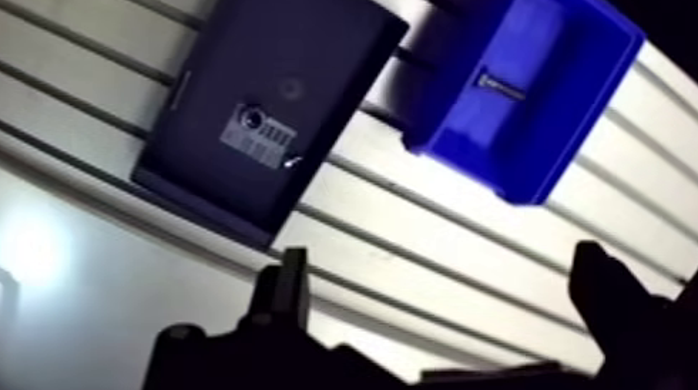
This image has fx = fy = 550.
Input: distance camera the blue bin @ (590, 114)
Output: The blue bin @ (590, 114) sits about 36.3 cm away.
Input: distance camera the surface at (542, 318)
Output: The surface at (542, 318) sits about 51.9 cm away.
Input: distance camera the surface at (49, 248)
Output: The surface at (49, 248) sits about 44.2 cm away.
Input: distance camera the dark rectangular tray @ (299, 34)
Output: The dark rectangular tray @ (299, 34) sits about 39.2 cm away.
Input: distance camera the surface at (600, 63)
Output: The surface at (600, 63) sits about 36.8 cm away.
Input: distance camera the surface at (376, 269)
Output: The surface at (376, 269) sits about 48.2 cm away.
